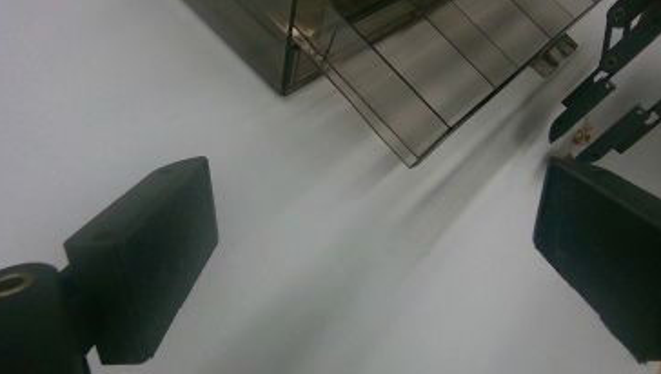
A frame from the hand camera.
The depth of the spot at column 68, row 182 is 170 mm.
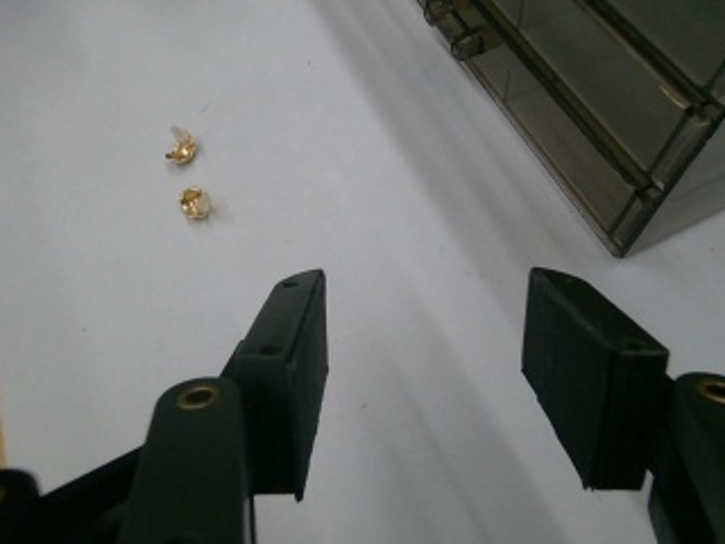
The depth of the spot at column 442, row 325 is 172 mm.
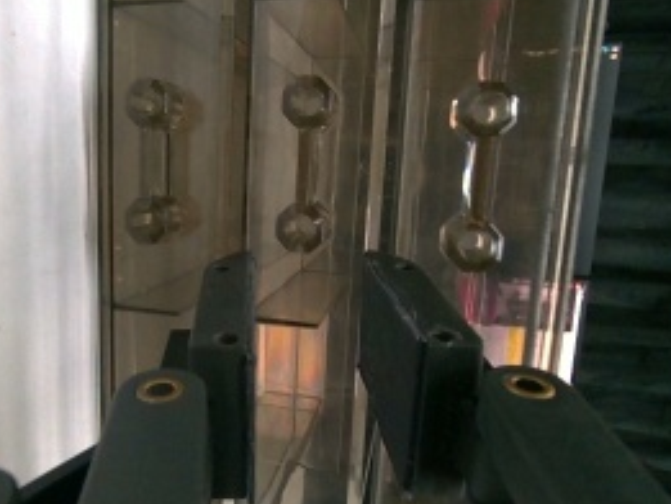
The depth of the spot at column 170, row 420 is 60 mm.
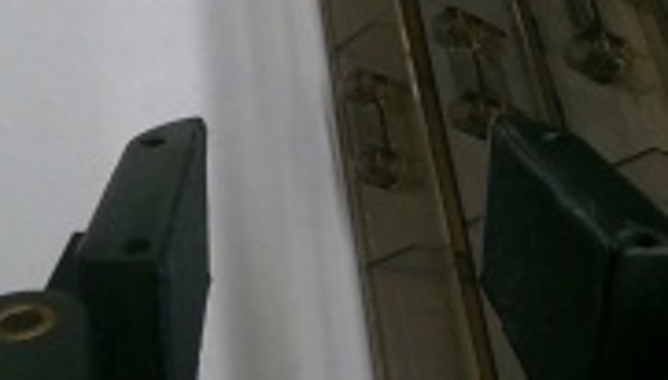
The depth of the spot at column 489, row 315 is 197 mm.
